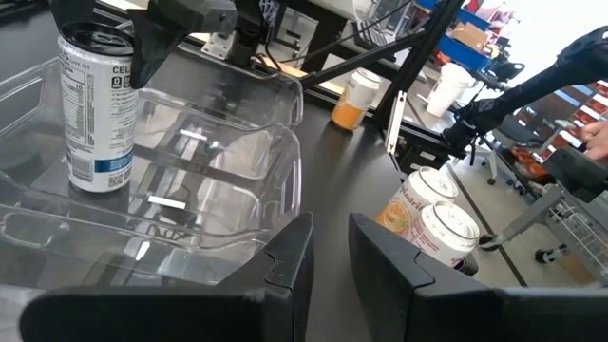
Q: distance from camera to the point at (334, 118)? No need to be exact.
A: 670 millimeters
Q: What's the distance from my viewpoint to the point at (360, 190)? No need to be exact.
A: 509 millimeters
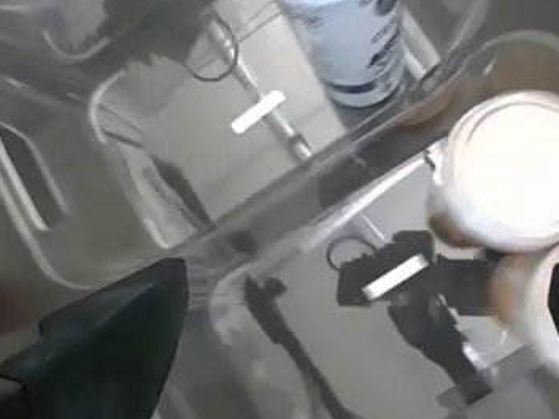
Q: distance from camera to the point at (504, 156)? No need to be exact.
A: 195 millimeters
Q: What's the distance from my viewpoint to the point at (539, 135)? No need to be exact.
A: 192 millimeters
